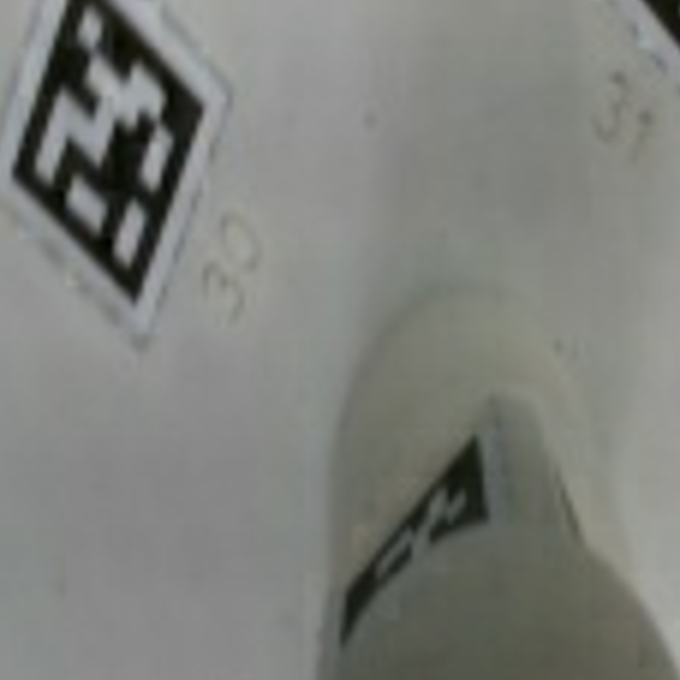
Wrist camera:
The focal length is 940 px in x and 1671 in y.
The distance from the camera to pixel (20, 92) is 5.5 inches.
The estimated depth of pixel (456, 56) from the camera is 5.4 inches.
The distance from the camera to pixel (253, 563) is 6.0 inches.
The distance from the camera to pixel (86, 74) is 5.5 inches.
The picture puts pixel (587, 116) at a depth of 5.5 inches.
